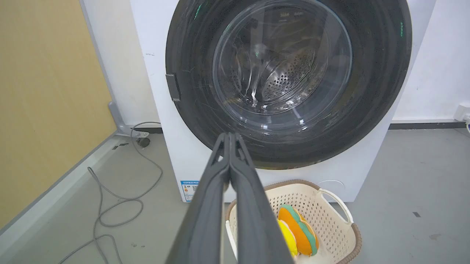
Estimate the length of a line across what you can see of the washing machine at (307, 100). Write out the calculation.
Real span ≈ 54.4 cm
Edge pixels: (155, 100), (397, 100)
Span in the image = 397 − 155 = 242 px
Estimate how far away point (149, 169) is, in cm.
87.4
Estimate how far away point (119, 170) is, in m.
0.878
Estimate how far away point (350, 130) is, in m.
0.419
